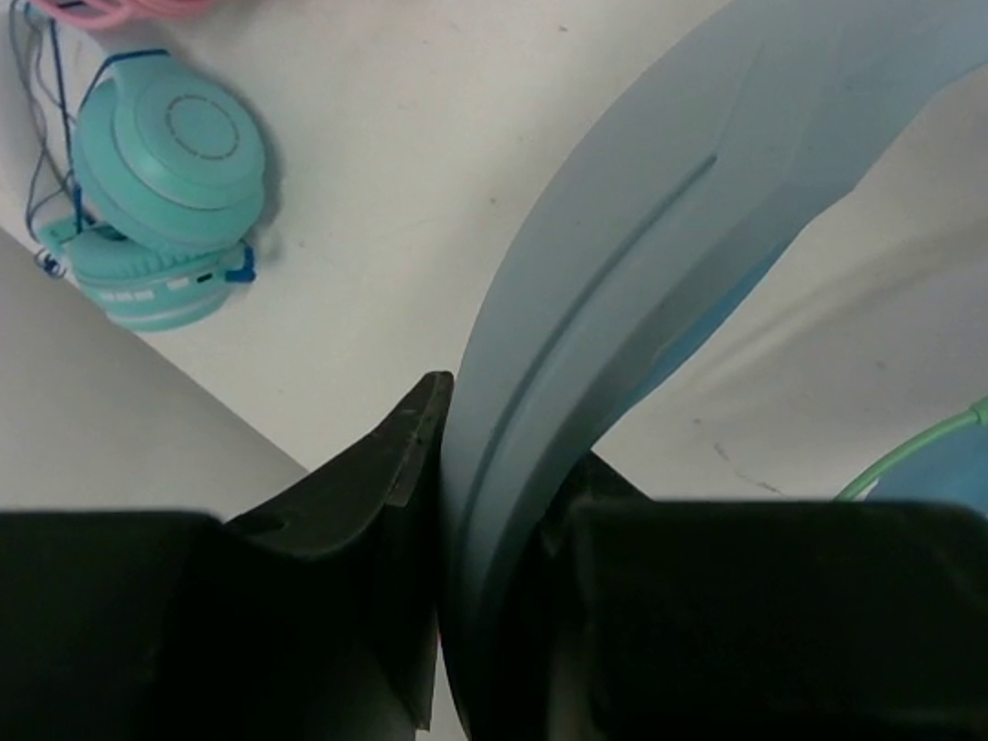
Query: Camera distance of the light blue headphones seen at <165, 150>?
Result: 308 millimetres
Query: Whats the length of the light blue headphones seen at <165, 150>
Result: 134 millimetres
